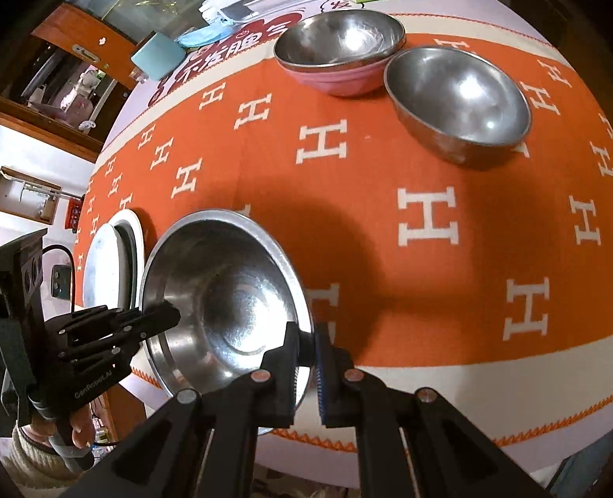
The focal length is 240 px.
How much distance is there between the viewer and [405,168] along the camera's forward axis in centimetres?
17.1

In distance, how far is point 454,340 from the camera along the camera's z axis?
0.134m

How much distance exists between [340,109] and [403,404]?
23.5 cm

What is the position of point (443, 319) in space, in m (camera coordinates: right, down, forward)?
(0.095, 0.047, 0.140)

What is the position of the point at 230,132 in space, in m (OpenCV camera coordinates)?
(-0.089, -0.140, 0.251)

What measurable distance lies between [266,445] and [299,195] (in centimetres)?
22.9

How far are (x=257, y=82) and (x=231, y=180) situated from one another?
0.513ft

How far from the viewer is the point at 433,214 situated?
157 mm

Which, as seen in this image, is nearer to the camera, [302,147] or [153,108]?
[302,147]

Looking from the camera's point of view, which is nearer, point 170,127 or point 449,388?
point 449,388

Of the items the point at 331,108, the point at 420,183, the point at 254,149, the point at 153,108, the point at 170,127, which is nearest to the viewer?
the point at 420,183

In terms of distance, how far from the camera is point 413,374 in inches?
5.48

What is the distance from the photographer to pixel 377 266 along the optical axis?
0.165 meters

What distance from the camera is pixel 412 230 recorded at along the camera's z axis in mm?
161

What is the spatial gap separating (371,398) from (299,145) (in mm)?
208

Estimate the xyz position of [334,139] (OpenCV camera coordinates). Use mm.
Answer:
(25, -99, 199)

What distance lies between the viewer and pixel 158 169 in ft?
0.975

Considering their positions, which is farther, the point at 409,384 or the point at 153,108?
the point at 153,108

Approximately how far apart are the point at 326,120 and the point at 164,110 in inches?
14.26

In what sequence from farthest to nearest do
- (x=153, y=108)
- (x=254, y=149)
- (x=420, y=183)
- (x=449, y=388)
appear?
(x=153, y=108) > (x=254, y=149) > (x=420, y=183) > (x=449, y=388)

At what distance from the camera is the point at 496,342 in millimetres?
121

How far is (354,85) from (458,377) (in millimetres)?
240

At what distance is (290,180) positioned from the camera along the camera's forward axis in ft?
0.673
